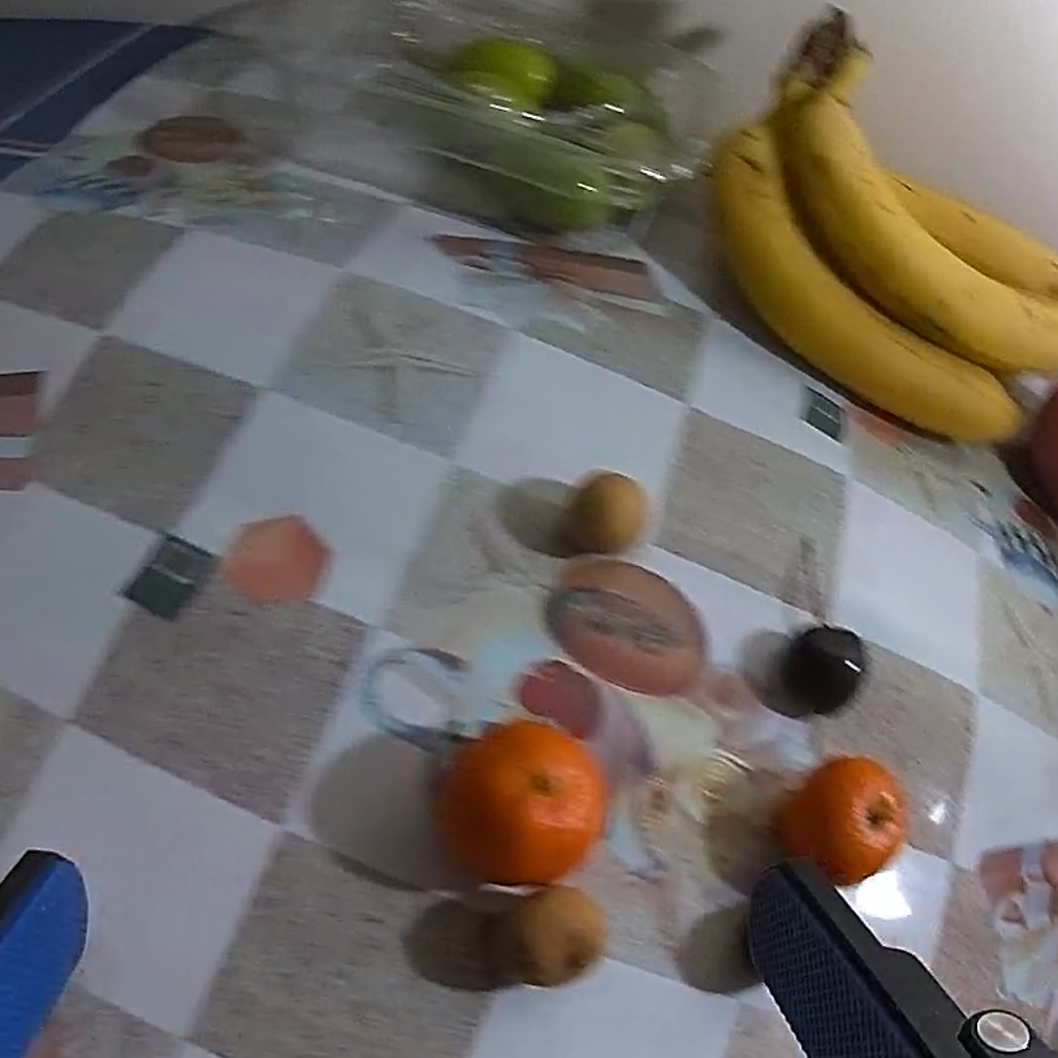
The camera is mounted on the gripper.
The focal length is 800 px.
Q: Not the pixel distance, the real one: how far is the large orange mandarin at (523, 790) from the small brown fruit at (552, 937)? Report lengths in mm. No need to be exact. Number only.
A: 36
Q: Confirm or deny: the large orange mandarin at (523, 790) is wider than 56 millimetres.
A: No
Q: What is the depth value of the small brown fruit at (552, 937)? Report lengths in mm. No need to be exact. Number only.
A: 173
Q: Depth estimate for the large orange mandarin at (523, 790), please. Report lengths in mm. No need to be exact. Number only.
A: 176
